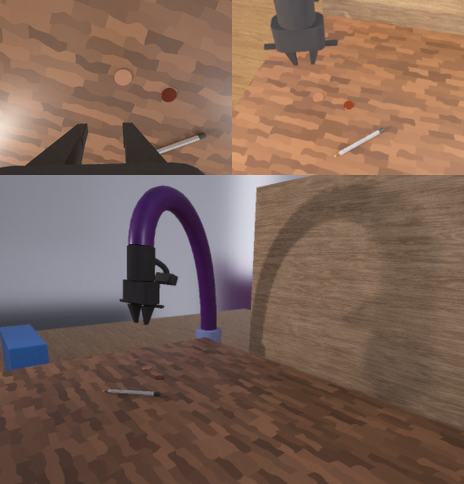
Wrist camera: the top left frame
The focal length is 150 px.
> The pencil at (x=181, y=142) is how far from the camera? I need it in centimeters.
approximately 24.2 cm
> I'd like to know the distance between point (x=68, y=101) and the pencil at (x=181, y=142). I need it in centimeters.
approximately 19.0 cm
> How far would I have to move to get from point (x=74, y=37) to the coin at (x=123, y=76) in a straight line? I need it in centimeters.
approximately 8.1 cm
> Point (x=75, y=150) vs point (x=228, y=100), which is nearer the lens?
point (x=75, y=150)
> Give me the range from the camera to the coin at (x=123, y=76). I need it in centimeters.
approximately 20.5 cm
